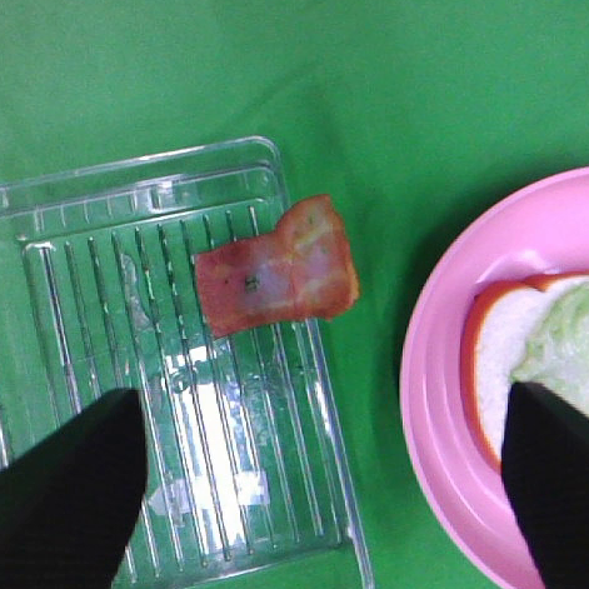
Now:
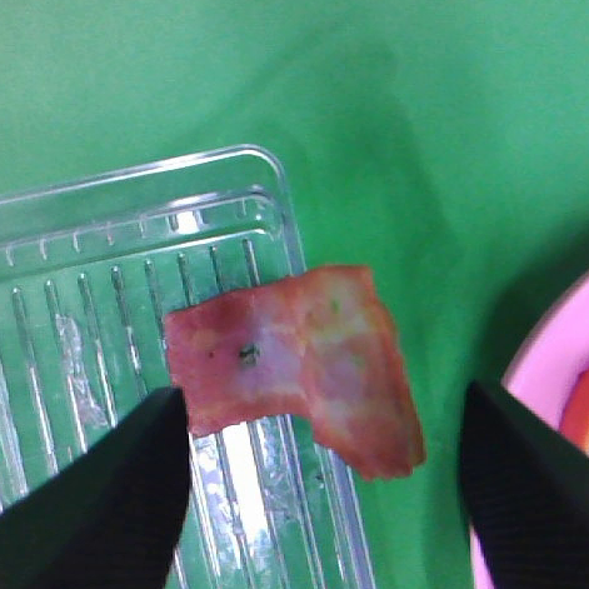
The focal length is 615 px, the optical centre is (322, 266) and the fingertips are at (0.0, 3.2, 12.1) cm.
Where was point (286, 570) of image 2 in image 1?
[277, 432]
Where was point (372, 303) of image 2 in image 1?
[331, 211]
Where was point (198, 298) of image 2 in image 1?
[217, 245]
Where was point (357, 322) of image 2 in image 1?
[323, 225]
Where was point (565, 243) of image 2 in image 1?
[465, 206]
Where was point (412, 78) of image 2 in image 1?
[361, 100]
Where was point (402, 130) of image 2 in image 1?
[354, 134]
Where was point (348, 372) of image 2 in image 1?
[318, 258]
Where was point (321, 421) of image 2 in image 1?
[302, 303]
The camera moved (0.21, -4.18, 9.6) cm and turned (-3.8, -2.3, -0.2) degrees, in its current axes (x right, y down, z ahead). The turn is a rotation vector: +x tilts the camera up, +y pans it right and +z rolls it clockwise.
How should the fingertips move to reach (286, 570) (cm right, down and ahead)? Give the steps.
Same point in image 1: (277, 432)
Lens distortion: small
Without the rotation = (277, 432) rotated by (3.8, 2.3, 0.2) degrees = (302, 389)
Disparity in y = 389 - 570 = -181 px
Pixels from centre = 389 - 266 = 123 px
Depth = (focal length * move down - pixels from centre * move ahead) / disparity = (615 * (-4.18) - 123 * 9.6) / (-181) = (-2570.7 - 1180.8) / (-181) = -3751.5 / (-181) = 20.7 cm
Right of the camera = (x - centre x) * depth / focal length = (286 - 322) * 20.7 / 615 = -1.2 cm
Down from the camera = (y - centre y) * depth / focal length = (570 - 266) * 20.7 / 615 = 10.2 cm
Offset = (right, down, depth) - fingertips = (-1.2, 10.2, 20.7) - (0.0, 3.2, 12.1) = (-1.2, 7.0, 8.6) cm
Between the fingers? no
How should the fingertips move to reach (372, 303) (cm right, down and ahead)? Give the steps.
Same point in image 1: (331, 211)
Lens distortion: small
Without the rotation = (331, 211) rotated by (3.8, 2.3, 0.2) degrees = (356, 170)
Disparity in y = 170 - 303 = -133 px
Pixels from centre = 170 - 266 = -96 px
Depth = (focal length * move down - pixels from centre * move ahead) / disparity = (615 * (-4.18) - (-96) * 9.6) / (-133) = (-2570.7 - (-921.6)) / (-133) = -1649.1 / (-133) = 12.4 cm
Right of the camera = (x - centre x) * depth / focal length = (372 - 322) * 12.4 / 615 = 1.0 cm
Down from the camera = (y - centre y) * depth / focal length = (303 - 266) * 12.4 / 615 = 0.7 cm
Offset = (right, down, depth) - fingertips = (1.0, 0.7, 12.4) - (0.0, 3.2, 12.1) = (1.0, -2.5, 0.3) cm
Between the fingers? no
